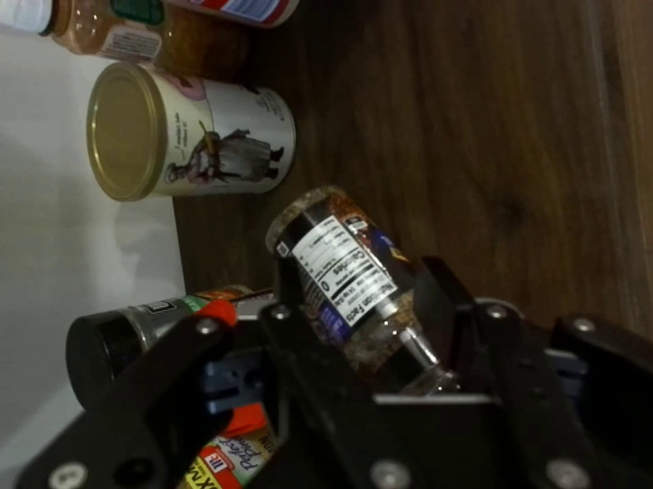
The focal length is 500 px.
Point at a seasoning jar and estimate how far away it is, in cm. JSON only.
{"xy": [190, 136], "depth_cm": 24.5}
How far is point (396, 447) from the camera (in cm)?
7.4
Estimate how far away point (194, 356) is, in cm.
10.8
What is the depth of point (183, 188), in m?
0.26
